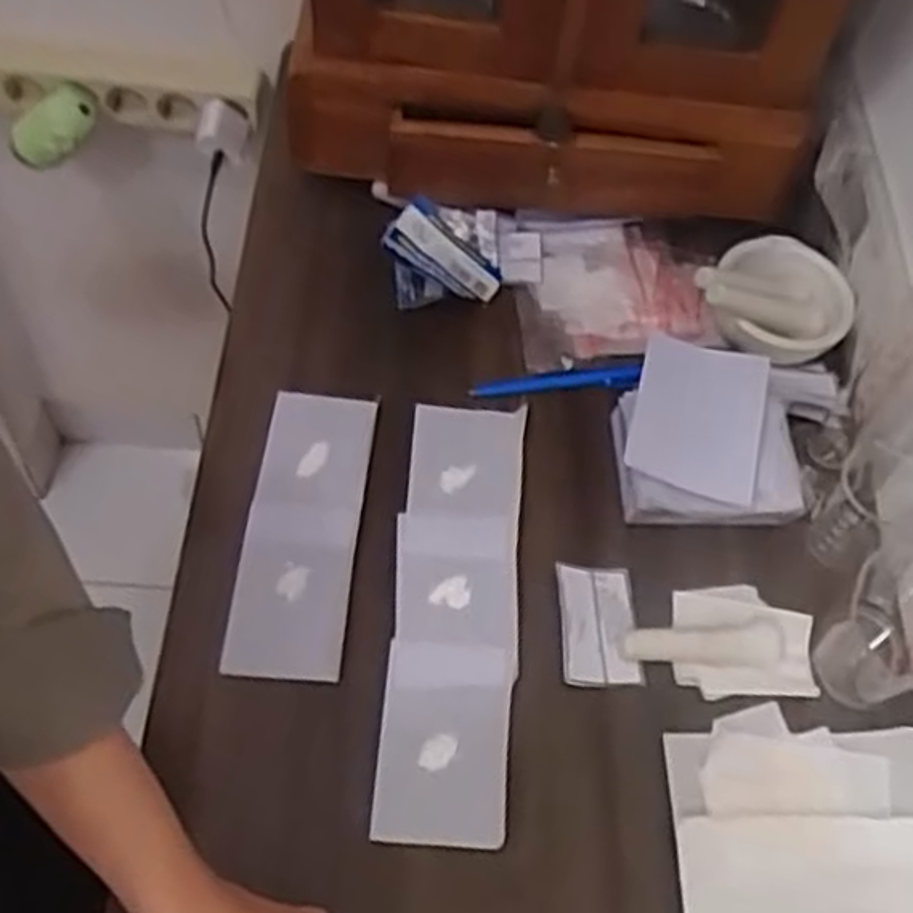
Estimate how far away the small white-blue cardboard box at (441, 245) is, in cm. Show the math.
Edges: (397, 215), (487, 303)
Physical size ≈ 8.5 cm
Apparent size = √((487 − 397)² + (303 − 215)²) = 126 px
Focal length ≈ 1040 px
Distance from the camera = focal length × physical size ÷ apparent size = 1040 × 8.5 ÷ 126 = 70.2 cm
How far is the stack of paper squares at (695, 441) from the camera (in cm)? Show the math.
Edges: (612, 432), (789, 432)
Physical size ≈ 11.8 cm
Apparent size = 789 − 612 = 177 px
Distance from the camera = focal length × physical size ÷ apparent size = 1040 × 11.8 ÷ 177 = 69.3 cm
